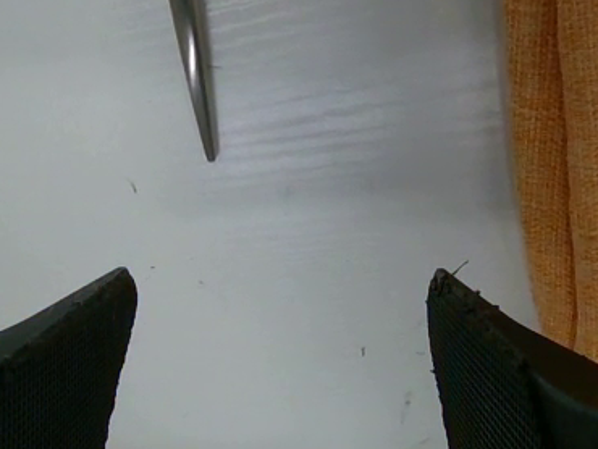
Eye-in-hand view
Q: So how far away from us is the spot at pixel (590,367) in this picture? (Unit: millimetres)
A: 90 mm
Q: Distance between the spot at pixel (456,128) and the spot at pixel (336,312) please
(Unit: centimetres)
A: 8.9 cm
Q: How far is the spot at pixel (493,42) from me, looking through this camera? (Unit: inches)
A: 7.1 in
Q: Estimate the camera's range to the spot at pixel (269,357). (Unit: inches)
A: 10.5 in
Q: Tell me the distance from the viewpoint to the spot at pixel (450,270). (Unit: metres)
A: 0.229 m
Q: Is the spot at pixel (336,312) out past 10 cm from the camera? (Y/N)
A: Y
